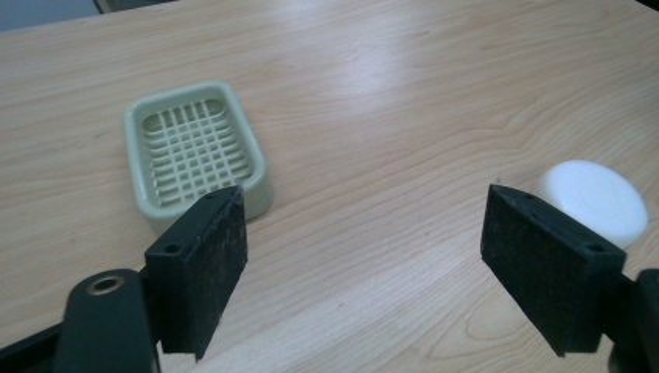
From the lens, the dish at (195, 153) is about 25.4 cm away.
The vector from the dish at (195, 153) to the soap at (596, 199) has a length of 27.8 cm.
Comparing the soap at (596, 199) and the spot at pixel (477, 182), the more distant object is the spot at pixel (477, 182).
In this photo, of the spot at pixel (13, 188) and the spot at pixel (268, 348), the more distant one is the spot at pixel (13, 188).
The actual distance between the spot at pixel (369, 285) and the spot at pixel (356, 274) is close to 1.1 cm.
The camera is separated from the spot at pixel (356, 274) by 21.9 cm.
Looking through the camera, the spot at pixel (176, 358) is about 18.7 cm away.
